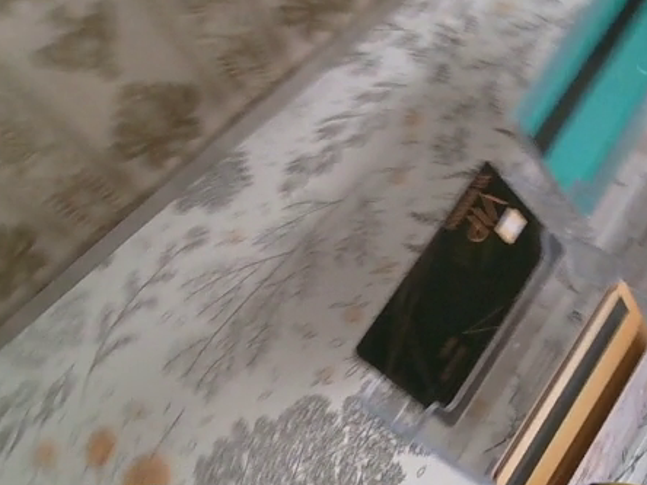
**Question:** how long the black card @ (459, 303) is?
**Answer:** roughly 8.3 cm

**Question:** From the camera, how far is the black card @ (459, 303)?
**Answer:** roughly 20.2 cm

